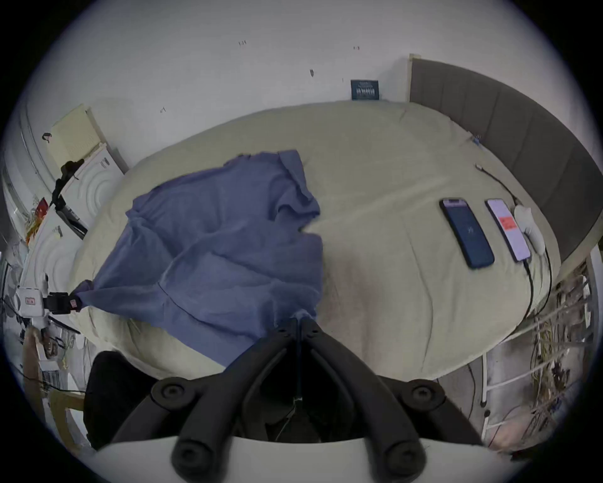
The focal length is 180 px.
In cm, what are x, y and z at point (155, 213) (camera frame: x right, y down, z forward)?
(-38.3, -7.4, 36.3)

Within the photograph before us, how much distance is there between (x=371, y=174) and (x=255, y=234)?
0.861 feet

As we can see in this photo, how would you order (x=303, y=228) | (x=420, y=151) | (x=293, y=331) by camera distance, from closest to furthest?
(x=293, y=331)
(x=303, y=228)
(x=420, y=151)

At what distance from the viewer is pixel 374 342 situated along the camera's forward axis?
0.587 ft

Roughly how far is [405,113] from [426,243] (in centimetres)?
68.5

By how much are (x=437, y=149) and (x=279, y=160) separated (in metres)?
0.447

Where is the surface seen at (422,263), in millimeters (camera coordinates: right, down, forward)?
(178, 32, 223)

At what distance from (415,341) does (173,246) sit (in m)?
0.418

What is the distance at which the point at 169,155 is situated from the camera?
0.730 m

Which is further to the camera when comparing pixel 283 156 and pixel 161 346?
pixel 283 156

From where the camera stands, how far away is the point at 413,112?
54.9 centimetres

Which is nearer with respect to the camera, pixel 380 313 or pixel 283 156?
pixel 380 313

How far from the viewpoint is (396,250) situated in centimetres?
24.1

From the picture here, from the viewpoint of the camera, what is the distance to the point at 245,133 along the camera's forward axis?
0.606m

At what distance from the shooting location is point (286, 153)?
38.3 cm

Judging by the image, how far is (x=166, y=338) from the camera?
21.4cm

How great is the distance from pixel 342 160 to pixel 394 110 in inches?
21.95

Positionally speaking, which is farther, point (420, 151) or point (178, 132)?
point (178, 132)

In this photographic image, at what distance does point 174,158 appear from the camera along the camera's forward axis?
0.645 meters

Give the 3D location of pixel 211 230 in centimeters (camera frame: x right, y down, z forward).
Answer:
(-16.6, -2.1, 30.2)

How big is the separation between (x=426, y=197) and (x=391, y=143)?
219 millimetres

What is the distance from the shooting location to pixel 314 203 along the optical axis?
301 millimetres

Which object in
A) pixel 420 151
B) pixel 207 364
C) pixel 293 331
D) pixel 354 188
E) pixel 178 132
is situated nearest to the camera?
pixel 293 331
